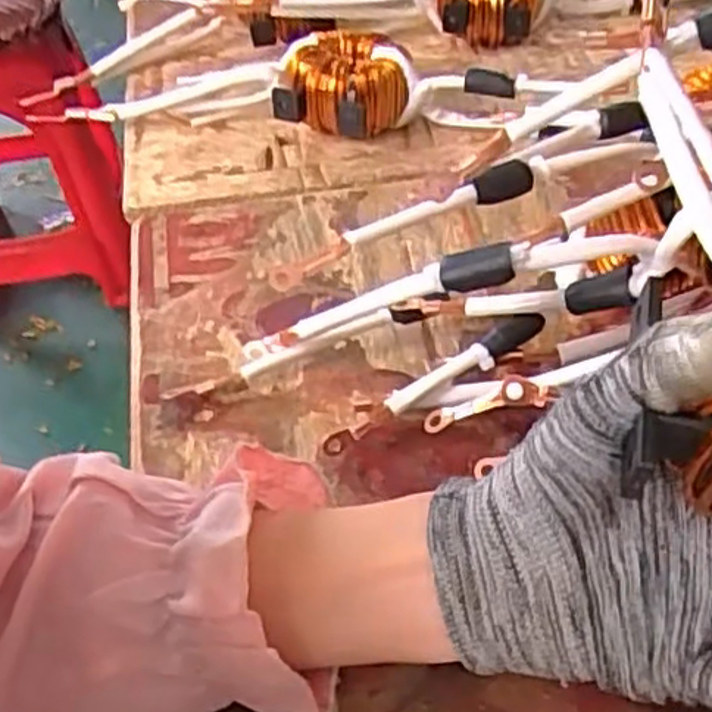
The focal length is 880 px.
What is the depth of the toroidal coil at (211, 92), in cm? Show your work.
Opposite edges: (65, 109), (402, 126)
Actual span ≈ 23.0 cm
Span in the image = √((402 - 65)² + (126 - 109)²) = 337 px
Depth = focal length · actual span / span in the image = 880 · 23.0 / 337 = 60.1 cm
